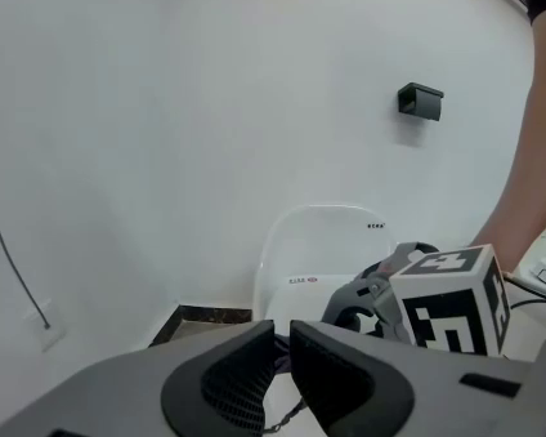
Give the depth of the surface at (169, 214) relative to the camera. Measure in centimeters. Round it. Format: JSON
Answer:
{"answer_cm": 79}
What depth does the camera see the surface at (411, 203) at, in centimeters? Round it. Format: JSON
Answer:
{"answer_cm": 75}
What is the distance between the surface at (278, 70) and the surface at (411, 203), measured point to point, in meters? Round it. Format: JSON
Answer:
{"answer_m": 0.79}
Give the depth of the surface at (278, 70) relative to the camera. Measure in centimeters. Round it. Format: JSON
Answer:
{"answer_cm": 65}
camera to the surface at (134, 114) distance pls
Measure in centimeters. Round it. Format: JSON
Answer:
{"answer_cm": 66}
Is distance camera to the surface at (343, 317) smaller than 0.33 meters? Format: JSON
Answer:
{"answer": true}
